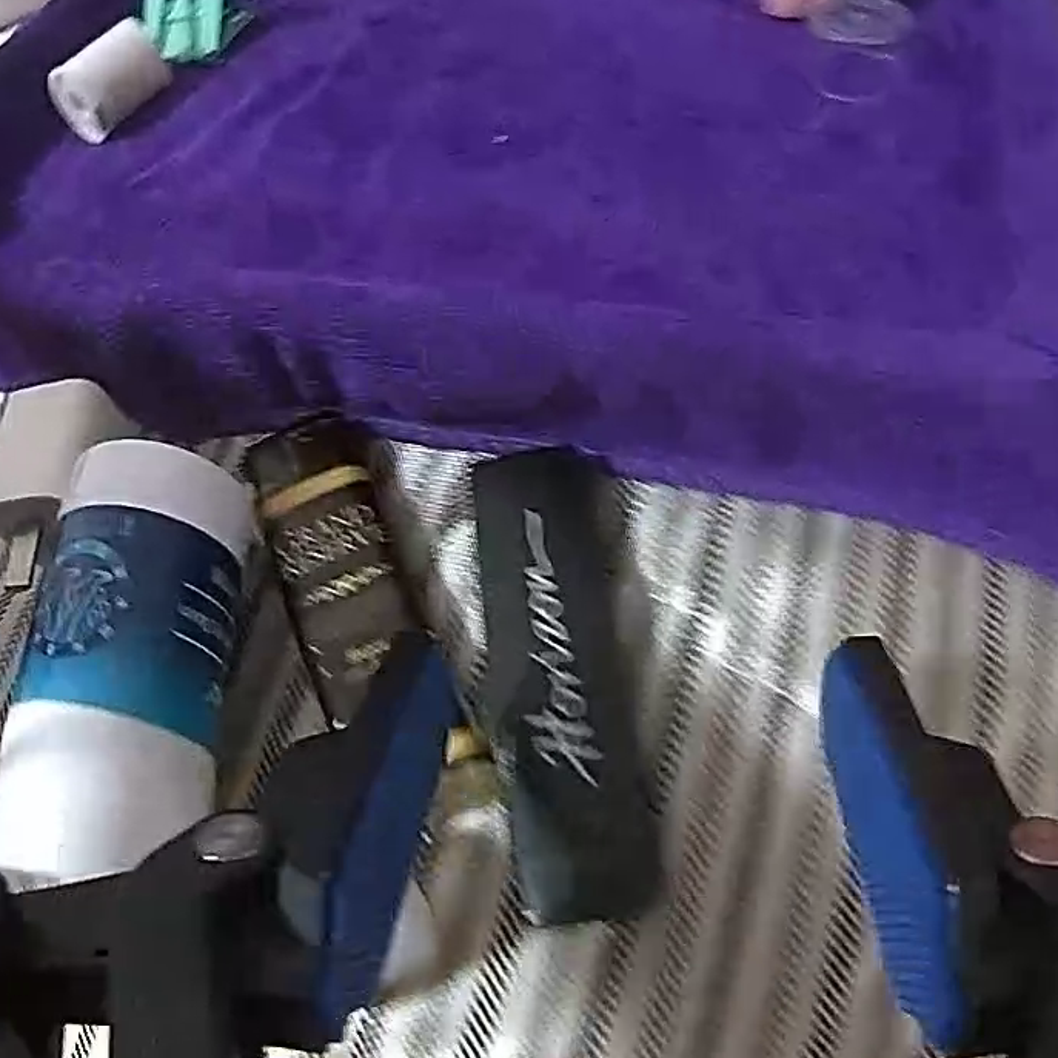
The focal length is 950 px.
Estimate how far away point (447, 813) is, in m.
0.135
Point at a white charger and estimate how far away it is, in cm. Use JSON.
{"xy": [39, 456], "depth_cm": 15.7}
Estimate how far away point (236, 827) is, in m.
0.076
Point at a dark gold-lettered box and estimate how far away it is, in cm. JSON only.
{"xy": [339, 564], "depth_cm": 15.4}
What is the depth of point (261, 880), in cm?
7.0
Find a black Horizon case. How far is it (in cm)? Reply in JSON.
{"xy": [562, 679], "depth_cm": 13.7}
